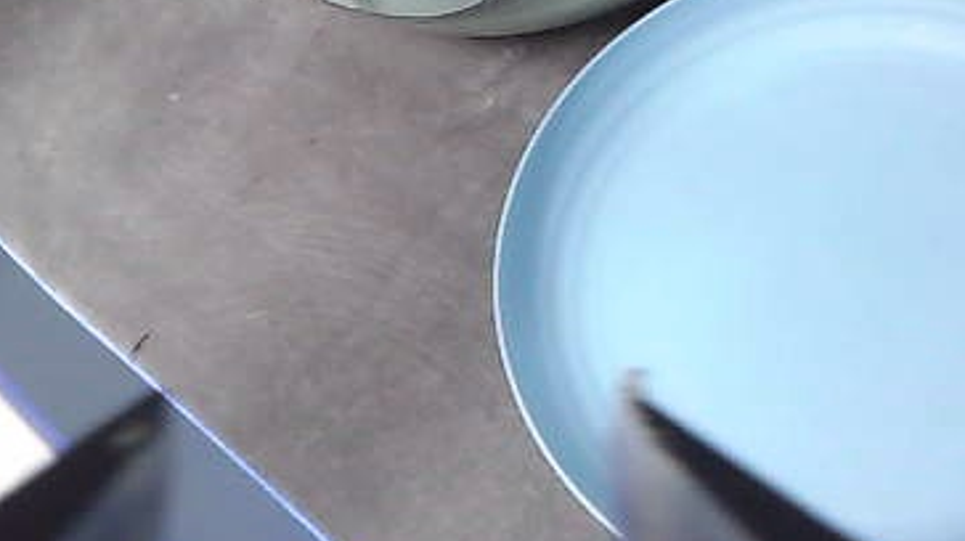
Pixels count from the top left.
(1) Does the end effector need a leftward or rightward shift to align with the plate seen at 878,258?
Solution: right
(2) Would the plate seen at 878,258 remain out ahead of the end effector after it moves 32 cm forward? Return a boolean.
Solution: False
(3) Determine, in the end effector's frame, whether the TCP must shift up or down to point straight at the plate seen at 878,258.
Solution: Down
